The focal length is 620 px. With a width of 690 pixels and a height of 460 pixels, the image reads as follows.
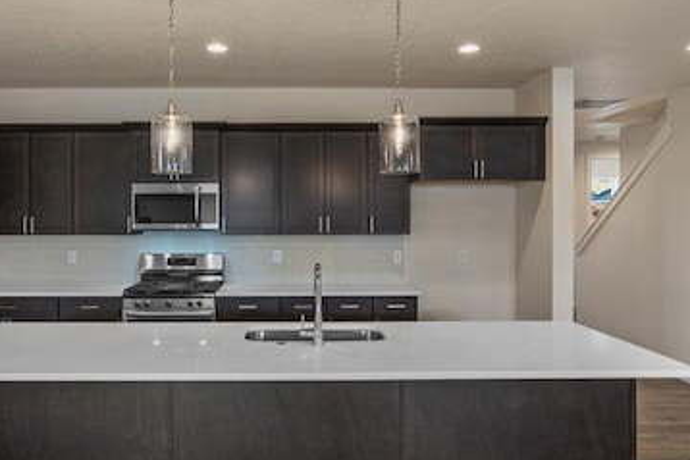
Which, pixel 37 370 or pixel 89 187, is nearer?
pixel 37 370

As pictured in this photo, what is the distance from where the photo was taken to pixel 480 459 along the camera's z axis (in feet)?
9.36

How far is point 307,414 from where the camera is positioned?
279 cm

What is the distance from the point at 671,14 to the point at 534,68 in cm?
133

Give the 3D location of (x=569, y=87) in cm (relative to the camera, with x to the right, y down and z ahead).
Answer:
(173, -111, 500)

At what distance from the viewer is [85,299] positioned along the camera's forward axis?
482 cm

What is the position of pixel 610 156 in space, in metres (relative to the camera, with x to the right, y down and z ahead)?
(4.33, -1.22, 10.70)

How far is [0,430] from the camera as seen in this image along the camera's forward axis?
8.72ft

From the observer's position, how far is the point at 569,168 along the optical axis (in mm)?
5050

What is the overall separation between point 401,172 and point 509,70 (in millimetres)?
2463

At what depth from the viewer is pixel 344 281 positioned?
5.55 meters

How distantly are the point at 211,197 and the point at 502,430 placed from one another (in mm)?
3147

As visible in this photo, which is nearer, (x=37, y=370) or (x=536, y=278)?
(x=37, y=370)

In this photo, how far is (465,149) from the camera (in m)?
5.13

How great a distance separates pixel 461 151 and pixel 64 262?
3585mm

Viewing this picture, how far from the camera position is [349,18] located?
3.61 metres

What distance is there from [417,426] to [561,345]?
842 millimetres

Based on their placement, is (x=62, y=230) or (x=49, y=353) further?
(x=62, y=230)

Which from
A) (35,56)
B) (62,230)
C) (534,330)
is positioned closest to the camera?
(534,330)

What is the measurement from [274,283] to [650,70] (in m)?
3.46

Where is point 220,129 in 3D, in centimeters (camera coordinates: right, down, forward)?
(-106, -85, 516)

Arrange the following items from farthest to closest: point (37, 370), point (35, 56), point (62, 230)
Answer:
point (62, 230) → point (35, 56) → point (37, 370)

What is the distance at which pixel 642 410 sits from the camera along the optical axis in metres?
4.96
